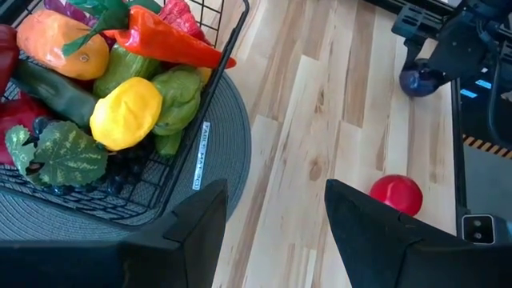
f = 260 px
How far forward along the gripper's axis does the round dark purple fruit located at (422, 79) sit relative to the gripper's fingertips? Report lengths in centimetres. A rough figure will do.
Looking down the gripper's axis, the fingertips are behind the round dark purple fruit located at (422, 79) by 36 centimetres.
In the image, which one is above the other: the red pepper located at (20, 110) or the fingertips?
The red pepper located at (20, 110) appears above the fingertips in the image.
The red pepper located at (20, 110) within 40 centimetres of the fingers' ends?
yes
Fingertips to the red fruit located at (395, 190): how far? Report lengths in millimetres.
The red fruit located at (395, 190) sits 296 millimetres from the gripper's fingertips.
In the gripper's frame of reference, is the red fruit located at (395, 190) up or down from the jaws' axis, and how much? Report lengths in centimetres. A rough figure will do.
The up/down move of the end effector in its own frame that lines it up with the red fruit located at (395, 190) is 12 centimetres down.
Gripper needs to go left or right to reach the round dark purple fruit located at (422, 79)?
Compared with the jaws, the round dark purple fruit located at (422, 79) is off to the right.
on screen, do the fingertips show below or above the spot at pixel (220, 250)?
In the image, the fingertips are above the spot at pixel (220, 250).
